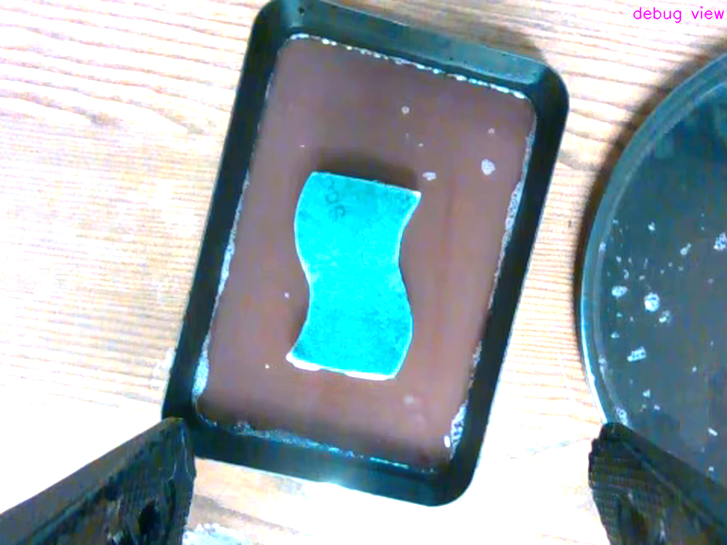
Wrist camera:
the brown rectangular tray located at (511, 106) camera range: 0.314 meters
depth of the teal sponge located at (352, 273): 0.294 meters
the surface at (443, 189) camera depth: 0.316 meters
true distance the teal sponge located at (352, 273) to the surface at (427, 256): 0.055 meters
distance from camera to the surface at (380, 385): 0.322 meters
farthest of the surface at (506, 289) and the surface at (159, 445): the surface at (506, 289)
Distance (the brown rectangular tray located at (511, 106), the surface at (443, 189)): 0.070 meters
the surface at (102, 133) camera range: 0.321 meters
